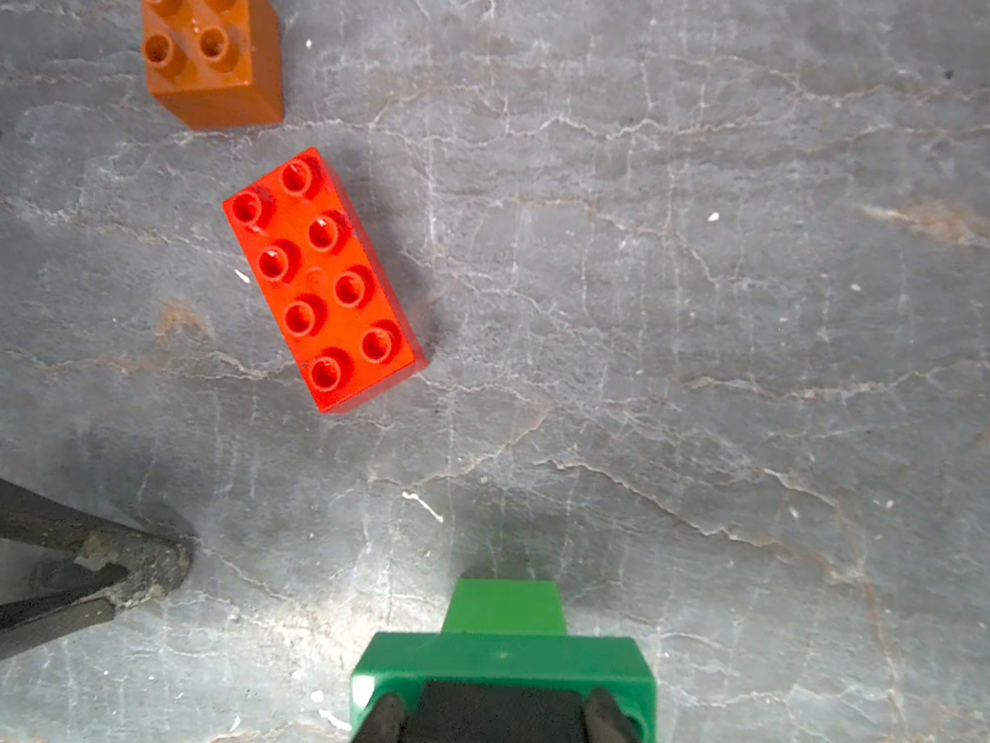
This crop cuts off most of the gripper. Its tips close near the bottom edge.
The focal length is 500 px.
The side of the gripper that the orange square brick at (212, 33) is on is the left.
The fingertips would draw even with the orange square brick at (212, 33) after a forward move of 10.8 cm.
